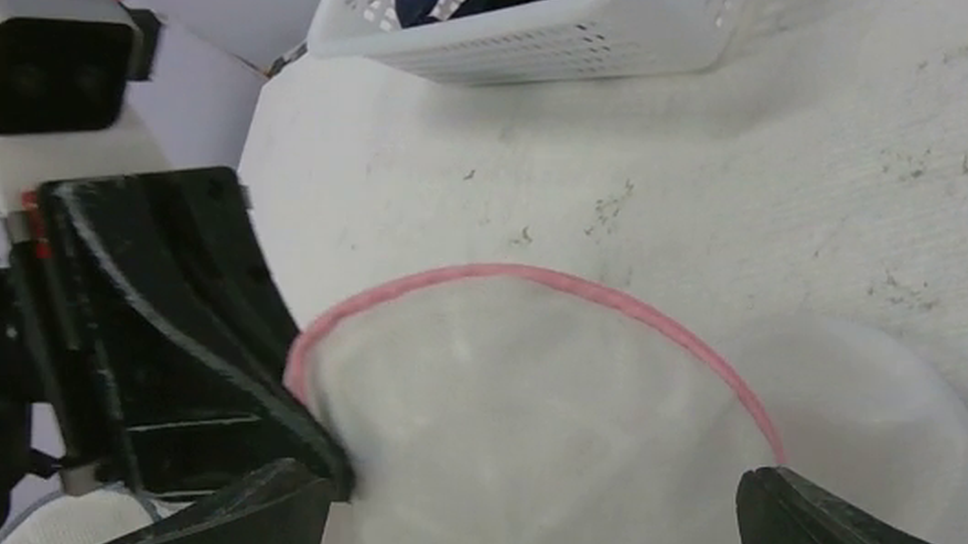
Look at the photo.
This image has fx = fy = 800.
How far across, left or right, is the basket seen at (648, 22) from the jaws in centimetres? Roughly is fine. right: 5
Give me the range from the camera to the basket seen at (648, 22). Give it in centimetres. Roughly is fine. 37
